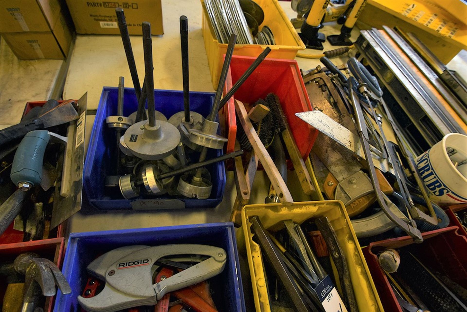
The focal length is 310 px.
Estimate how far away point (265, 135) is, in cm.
67.9
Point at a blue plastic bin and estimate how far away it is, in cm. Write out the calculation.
Pixel: (108, 147)
Edges: (86, 159), (220, 150)
Size in the image = √((220 − 86)² + (159 − 150)²) = 134 px
Physical size ≈ 28.1 cm
Distance from the camera = focal length × physical size ÷ size in the image = 310 × 28.1 ÷ 134 = 65.0 cm
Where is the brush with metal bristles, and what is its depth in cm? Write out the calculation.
Pixel: (264, 124)
Edges: (244, 150), (280, 103)
Size in the image = √((280 − 244)² + (150 − 103)²) = 59 px
Physical size ≈ 13.4 cm
Distance from the camera = focal length × physical size ÷ size in the image = 310 × 13.4 ÷ 59 = 70.4 cm
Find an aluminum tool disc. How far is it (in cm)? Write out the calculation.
Pixel: (152, 139)
Edges: (124, 140), (179, 139)
Size in the image = √((179 − 124)² + (140 − 139)²) = 55 px
Physical size ≈ 9.4 cm
Distance from the camera = focal length × physical size ÷ size in the image = 310 × 9.4 ÷ 55 = 53.0 cm
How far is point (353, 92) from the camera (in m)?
0.728
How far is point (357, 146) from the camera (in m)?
0.647
